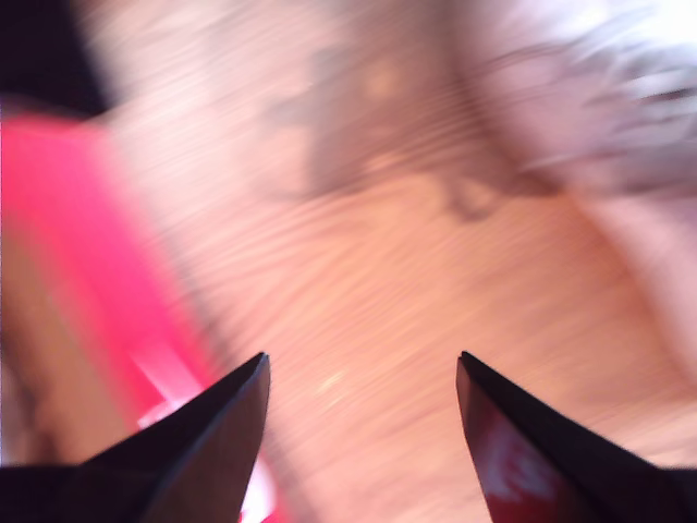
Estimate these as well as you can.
| depth to the spot at pixel x=222, y=371 | 288 millimetres |
| camera-to-spot at pixel x=514, y=37 distance | 254 millimetres |
| the spot at pixel x=672, y=328 z-depth | 268 millimetres |
| camera range to the spot at pixel x=472, y=39 | 256 millimetres |
| the spot at pixel x=448, y=413 observed depth | 282 millimetres |
| depth reading for the spot at pixel x=286, y=50 | 263 millimetres |
